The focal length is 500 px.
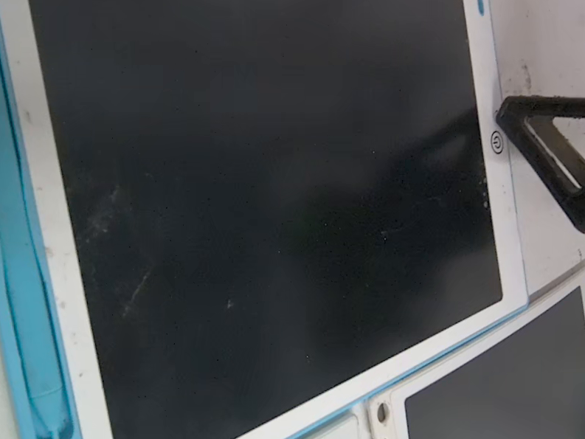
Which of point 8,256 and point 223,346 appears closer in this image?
point 8,256

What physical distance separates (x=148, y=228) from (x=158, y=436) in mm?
65

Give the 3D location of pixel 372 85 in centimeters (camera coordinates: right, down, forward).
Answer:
(3.7, -5.8, 23.9)

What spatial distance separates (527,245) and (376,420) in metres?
0.166

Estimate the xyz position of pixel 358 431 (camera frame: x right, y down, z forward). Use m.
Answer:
(0.029, 0.089, 0.220)

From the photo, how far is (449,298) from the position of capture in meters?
0.266

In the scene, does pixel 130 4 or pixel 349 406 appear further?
pixel 349 406

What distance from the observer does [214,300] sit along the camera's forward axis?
178 mm

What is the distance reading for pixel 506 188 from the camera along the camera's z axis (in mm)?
310

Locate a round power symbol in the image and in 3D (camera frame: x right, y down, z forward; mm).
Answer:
(497,142), at (123, -43, 306)

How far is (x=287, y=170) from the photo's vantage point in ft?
0.665

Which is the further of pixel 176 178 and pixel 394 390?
pixel 394 390

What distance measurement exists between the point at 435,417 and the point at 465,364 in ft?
0.117

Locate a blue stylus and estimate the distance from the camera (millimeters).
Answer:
(9, 218), 140 millimeters

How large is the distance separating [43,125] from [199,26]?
6.7 cm

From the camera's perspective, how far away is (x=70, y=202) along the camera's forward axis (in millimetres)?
150

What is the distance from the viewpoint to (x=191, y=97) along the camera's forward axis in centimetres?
17.8

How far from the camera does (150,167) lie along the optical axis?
0.167 metres

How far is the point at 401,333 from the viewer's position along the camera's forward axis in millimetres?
240
